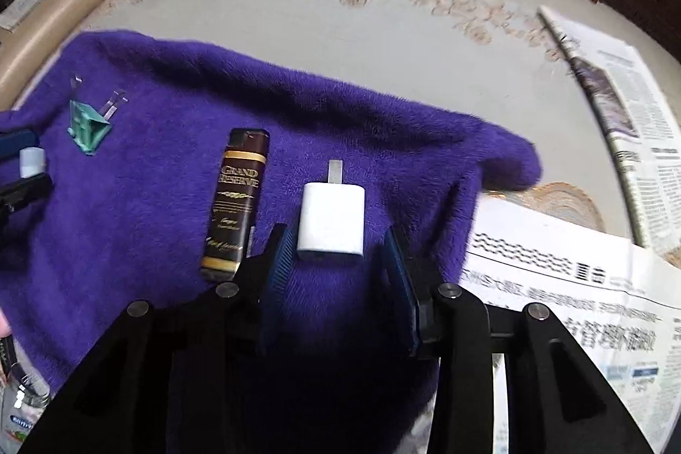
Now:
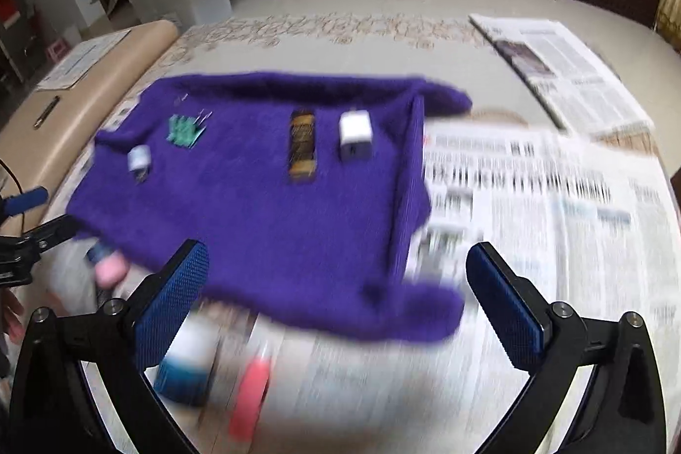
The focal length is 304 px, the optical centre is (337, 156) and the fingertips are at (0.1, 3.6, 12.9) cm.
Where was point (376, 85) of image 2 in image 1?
[396, 117]
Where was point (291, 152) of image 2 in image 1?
[213, 218]
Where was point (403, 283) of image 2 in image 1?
out of view
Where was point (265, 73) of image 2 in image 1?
[201, 49]
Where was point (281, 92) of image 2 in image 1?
[221, 84]
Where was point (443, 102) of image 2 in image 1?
[504, 169]
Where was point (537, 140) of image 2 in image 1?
[611, 256]
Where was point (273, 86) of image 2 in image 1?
[209, 73]
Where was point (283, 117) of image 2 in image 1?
[219, 131]
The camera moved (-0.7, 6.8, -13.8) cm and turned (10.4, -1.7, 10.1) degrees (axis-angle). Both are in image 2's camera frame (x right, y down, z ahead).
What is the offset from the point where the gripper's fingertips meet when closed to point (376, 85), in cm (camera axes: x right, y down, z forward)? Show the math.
Same point in image 1: (396, 117)
Lens distortion: small
Corrected for the turn = (396, 117) rotated by (-10.4, 1.7, -10.1) degrees = (402, 162)
Parallax in y = 162 - 85 = 77 px
Pixels from centre = 162 - 156 = 6 px
Depth = (focal length * move down - pixels from centre * move ahead) / parallax = (304 * 6.8 - 6 * (-13.8)) / 77 = (2067.2 - (-82.8)) / 77 = 2150 / 77 = 27.9 cm
Right of the camera ~ 3.7 cm
Down from the camera ~ -6.7 cm
From the fingertips = (right, down, depth) - fingertips = (3.7, -6.7, 27.9) - (0.1, 3.6, 12.9) = (3.6, -10.3, 15.0) cm
Between the fingers? no
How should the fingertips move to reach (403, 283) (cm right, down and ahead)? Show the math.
Same point in image 1: out of view, so can't triangulate
Estimated depth ~ 15.4 cm
Right of the camera ~ 3.6 cm
Down from the camera ~ 7.0 cm
From the fingertips = (right, down, depth) - fingertips = (3.6, 7.0, 15.4) - (0.1, 3.6, 12.9) = (3.5, 3.4, 2.5) cm
Between the fingers? no
